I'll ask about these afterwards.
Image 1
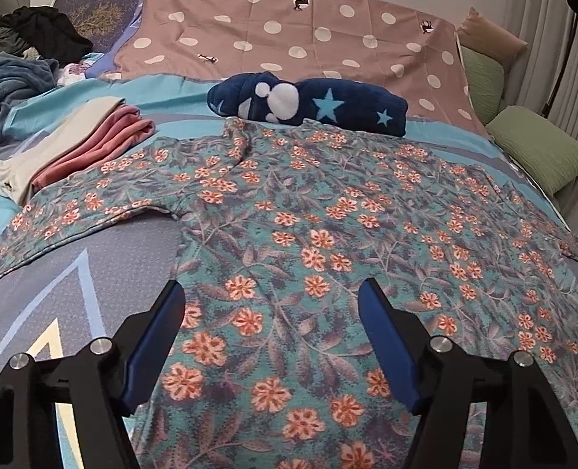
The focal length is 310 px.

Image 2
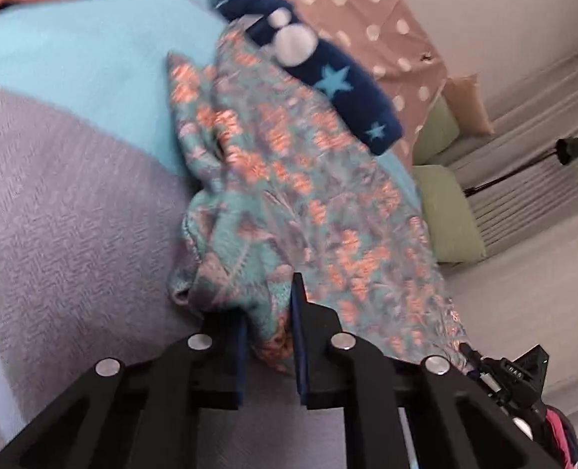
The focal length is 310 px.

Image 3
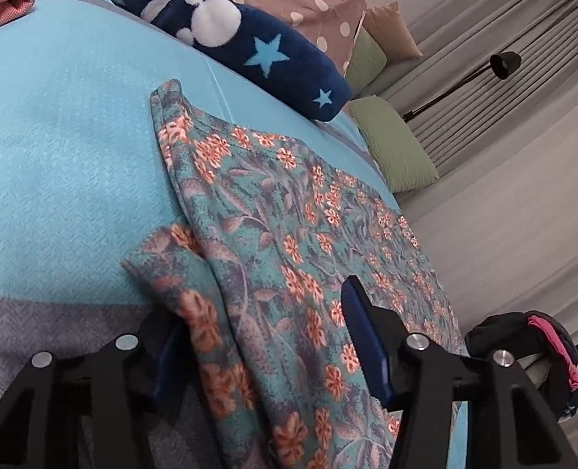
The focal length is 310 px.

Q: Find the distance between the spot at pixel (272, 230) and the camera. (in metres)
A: Roughly 0.163 m
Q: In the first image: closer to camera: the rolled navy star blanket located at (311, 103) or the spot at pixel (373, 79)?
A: The rolled navy star blanket located at (311, 103)
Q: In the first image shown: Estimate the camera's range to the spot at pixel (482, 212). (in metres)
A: Roughly 0.337 m
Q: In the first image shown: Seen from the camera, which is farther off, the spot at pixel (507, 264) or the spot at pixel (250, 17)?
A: The spot at pixel (250, 17)
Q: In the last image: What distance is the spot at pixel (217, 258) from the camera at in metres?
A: Roughly 0.114 m
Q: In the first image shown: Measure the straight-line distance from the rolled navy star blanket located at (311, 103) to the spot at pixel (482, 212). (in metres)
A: Roughly 0.322 m
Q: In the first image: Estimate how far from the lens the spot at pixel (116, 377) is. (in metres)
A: Roughly 0.063 m
